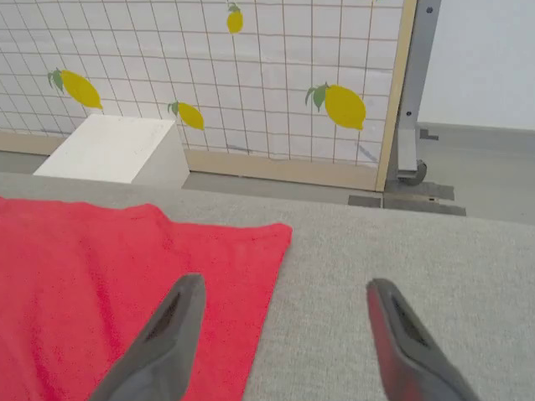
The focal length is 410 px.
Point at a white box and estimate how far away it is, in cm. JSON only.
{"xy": [111, 150], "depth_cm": 86.9}
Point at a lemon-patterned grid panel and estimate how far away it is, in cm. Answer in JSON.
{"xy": [153, 51], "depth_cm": 81.4}
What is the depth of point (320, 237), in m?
0.364
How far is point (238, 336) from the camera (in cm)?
29.2
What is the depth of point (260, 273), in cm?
33.4
